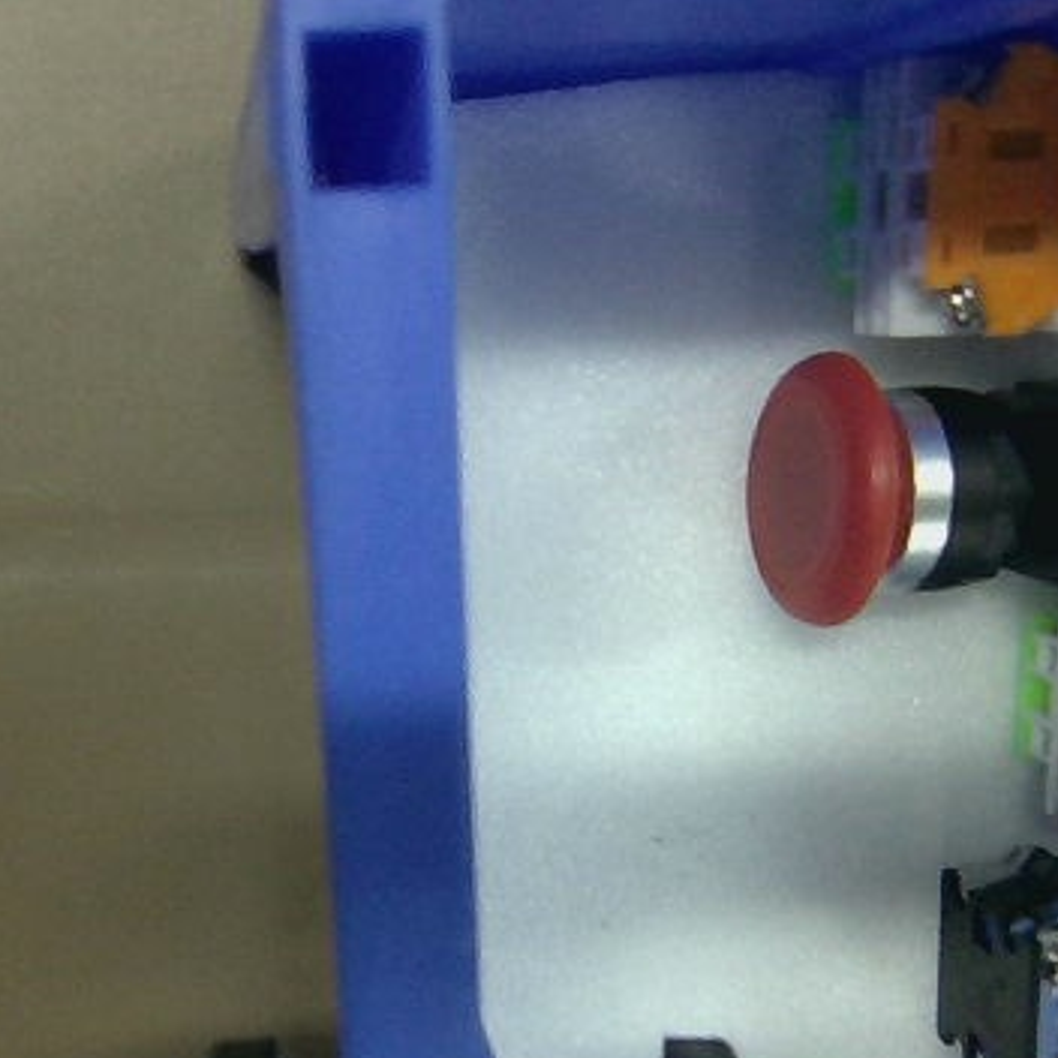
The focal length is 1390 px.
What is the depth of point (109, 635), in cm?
23.8
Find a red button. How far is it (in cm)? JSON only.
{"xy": [831, 470], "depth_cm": 19.1}
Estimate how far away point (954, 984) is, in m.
0.235
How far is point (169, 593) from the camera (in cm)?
23.7
